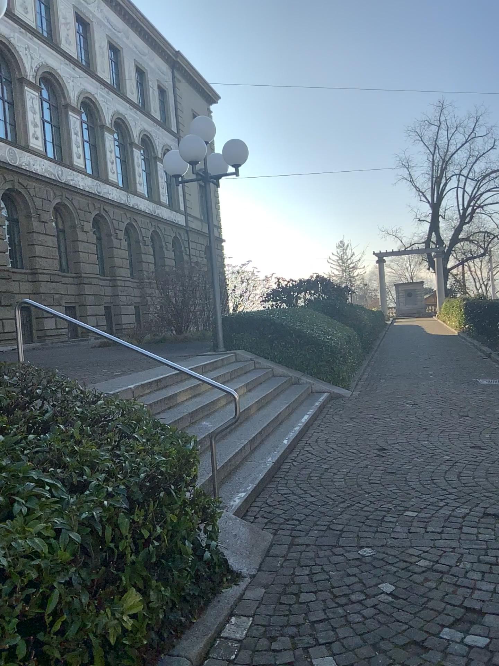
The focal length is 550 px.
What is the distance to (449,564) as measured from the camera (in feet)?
10.6

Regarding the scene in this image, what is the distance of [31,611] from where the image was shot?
6.01 feet

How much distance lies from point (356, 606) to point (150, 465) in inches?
51.2

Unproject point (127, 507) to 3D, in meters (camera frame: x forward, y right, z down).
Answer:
(2.56, -0.56, 0.84)

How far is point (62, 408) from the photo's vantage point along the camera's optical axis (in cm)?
300

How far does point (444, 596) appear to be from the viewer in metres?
2.90

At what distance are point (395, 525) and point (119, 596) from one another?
7.25ft

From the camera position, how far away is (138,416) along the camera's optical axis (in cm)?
332

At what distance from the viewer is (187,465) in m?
3.13

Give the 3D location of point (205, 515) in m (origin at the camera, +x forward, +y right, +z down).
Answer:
(3.17, -0.25, 1.09)

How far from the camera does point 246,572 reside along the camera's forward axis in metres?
3.32

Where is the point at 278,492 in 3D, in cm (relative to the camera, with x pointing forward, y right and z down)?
(465, 25, 140)

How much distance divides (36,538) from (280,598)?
156 cm

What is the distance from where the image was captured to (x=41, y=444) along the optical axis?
8.32 ft

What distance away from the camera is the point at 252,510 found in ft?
14.1
